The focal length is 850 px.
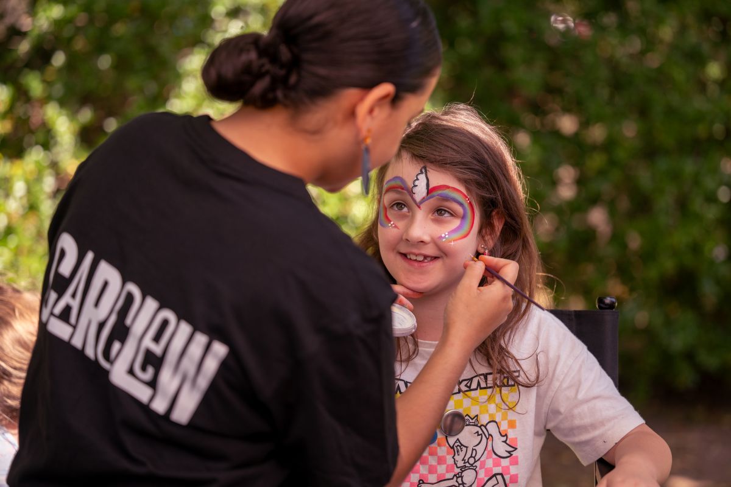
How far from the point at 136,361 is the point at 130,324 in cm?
6

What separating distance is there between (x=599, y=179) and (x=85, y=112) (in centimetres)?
274

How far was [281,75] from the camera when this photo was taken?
1322mm

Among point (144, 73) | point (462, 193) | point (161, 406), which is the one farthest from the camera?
point (144, 73)

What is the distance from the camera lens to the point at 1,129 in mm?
4215

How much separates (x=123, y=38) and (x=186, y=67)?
0.37 meters

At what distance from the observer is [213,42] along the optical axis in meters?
4.21

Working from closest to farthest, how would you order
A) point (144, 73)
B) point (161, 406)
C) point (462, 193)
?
1. point (161, 406)
2. point (462, 193)
3. point (144, 73)

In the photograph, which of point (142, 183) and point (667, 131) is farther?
point (667, 131)

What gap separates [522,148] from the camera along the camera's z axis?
4.65m

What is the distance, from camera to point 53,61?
13.8 feet

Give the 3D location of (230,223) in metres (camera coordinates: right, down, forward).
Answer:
(-0.20, -0.03, 1.25)

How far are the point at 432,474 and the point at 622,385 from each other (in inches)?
147

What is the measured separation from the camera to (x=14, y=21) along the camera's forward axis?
4.40 m

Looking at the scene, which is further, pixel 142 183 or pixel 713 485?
pixel 713 485

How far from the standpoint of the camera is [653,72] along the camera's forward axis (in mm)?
4629

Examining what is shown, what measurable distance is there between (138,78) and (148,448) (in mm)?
3185

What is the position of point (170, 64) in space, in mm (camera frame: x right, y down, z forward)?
(-960, -882, 4188)

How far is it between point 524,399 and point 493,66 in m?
3.02

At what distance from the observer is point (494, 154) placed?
214 cm

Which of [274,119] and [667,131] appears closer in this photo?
[274,119]

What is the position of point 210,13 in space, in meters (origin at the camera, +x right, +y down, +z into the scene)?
(-0.77, -1.14, 4.23)

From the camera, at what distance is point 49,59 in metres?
4.28
